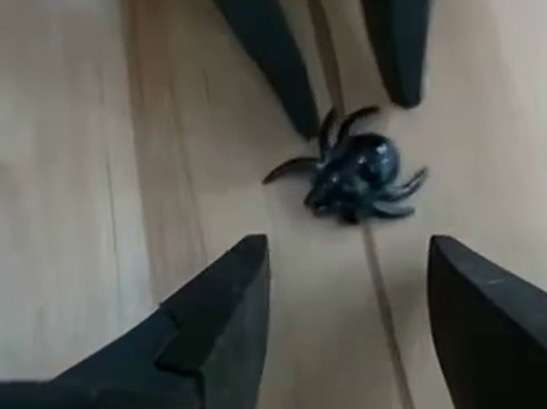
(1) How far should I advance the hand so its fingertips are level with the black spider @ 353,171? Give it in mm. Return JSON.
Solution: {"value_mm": 15}
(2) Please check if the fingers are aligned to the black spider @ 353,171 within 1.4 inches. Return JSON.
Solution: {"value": true}
